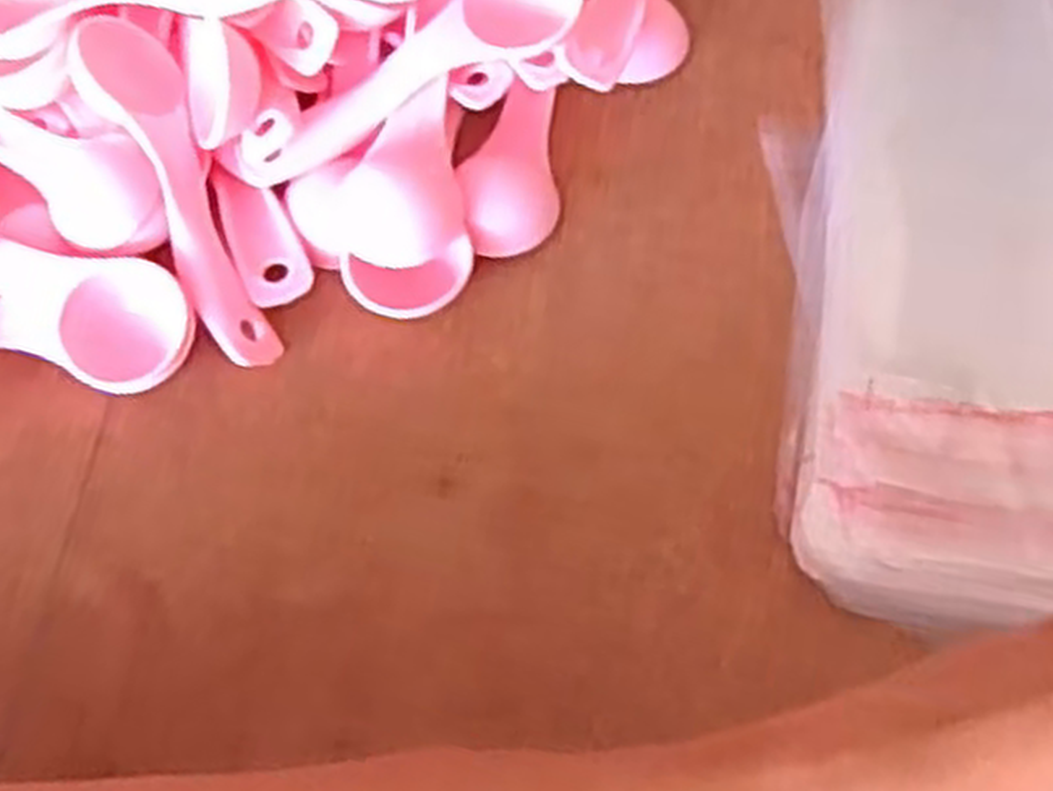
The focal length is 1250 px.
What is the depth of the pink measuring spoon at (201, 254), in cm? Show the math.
Edge pixels: (96, 15), (275, 362)
Physical size parallel to the image plane: about 11.6 cm
Size in pixels = sqrt((275 - 96)^2 + (362 - 15)^2) = 390 px
Depth = focal length * physical size / size in pixels = 1250 * 11.6 / 390 = 37.2 cm
